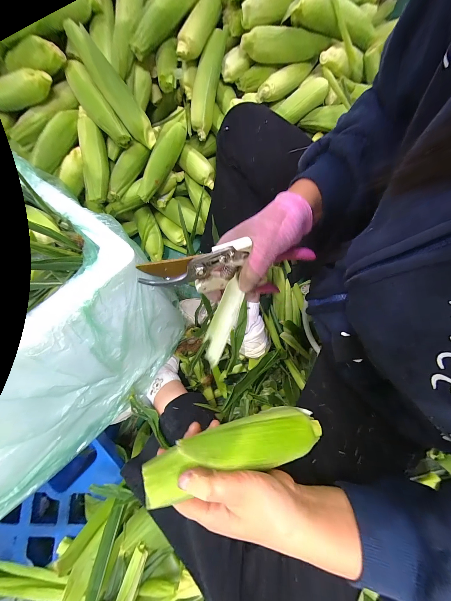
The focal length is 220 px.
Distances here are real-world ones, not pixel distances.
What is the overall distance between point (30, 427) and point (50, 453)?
87 mm

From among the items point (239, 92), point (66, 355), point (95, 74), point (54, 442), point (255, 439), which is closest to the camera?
point (255, 439)

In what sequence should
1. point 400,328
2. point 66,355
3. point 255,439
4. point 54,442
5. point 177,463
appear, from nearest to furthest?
point 400,328 < point 177,463 < point 255,439 < point 66,355 < point 54,442

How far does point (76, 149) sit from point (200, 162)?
297 millimetres

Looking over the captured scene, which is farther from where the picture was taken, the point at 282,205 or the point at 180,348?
the point at 180,348

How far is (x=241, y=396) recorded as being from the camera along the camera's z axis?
0.505m

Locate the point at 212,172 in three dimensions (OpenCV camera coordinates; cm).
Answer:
(-3.4, -34.8, 60.3)

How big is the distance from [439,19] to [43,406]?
22.60 inches

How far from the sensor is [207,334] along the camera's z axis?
0.198 m

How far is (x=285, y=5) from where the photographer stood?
1.649 feet

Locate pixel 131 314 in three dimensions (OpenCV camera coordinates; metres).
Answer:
(-0.151, 0.023, 0.359)

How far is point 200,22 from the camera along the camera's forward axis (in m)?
0.507

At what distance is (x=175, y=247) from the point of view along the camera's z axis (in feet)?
2.334

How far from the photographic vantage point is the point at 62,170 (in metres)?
0.541

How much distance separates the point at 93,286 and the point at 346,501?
36.5 centimetres

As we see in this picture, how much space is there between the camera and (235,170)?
44.2 cm

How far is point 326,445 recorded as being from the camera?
0.325 m

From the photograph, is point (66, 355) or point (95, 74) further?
point (95, 74)

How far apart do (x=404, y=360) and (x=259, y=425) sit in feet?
0.536

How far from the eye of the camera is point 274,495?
0.207 m

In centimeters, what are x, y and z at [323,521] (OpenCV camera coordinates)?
(9.1, 20.5, 20.7)

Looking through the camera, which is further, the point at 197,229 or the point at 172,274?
the point at 197,229

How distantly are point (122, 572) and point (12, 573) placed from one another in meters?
0.151
